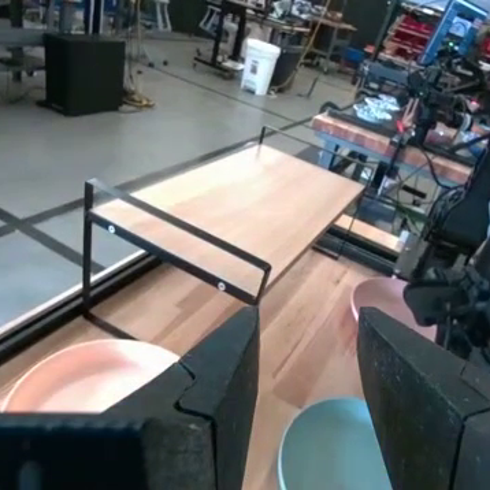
Horizontal alignment with the pale pink plate at 93,374 requires moving which way, left or right? Answer in a sentence. With respect to the fingers, the pale pink plate at 93,374 is located on the left.
Project the fingertip-to-pale pink plate at 93,374 vector onto the approach axis: how long is it in metres? Answer in a sentence. Along the tool axis, the pale pink plate at 93,374 sits beyond the tool tip by 0.288 m.
